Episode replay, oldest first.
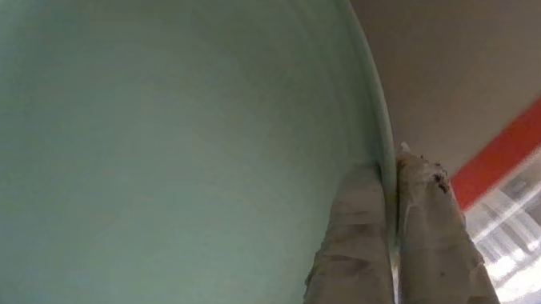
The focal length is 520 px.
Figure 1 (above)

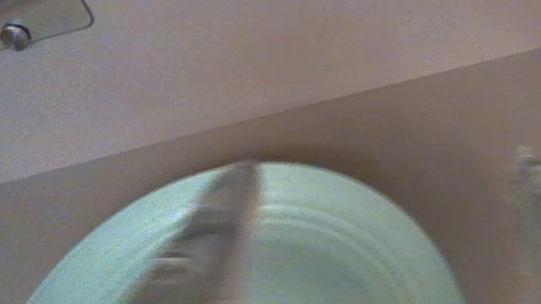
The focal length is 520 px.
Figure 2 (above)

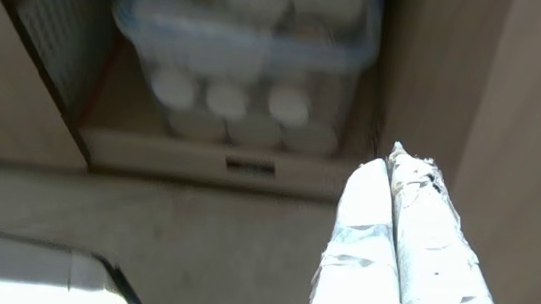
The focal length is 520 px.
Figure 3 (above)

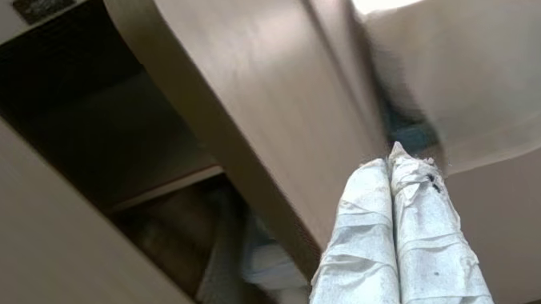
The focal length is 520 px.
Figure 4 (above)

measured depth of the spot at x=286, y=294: 986 mm.
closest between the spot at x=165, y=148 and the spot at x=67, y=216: The spot at x=67, y=216.
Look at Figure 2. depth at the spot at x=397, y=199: 266 mm.
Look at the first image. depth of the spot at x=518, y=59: 118 mm.
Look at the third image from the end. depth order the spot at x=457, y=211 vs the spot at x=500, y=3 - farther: The spot at x=500, y=3.
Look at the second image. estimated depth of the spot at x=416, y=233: 223 mm.
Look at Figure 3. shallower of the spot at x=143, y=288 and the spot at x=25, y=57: The spot at x=25, y=57.
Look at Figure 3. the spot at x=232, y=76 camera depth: 664 mm.
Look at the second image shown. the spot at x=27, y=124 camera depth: 337 mm.
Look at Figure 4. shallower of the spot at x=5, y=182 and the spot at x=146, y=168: The spot at x=5, y=182.
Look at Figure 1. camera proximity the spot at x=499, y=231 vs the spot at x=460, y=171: The spot at x=460, y=171.
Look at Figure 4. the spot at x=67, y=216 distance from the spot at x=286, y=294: 413 mm.
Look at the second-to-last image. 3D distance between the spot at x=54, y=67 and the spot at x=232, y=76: 244 mm.
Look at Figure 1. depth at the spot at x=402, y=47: 134 mm.
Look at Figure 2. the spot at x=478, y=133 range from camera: 278 mm.
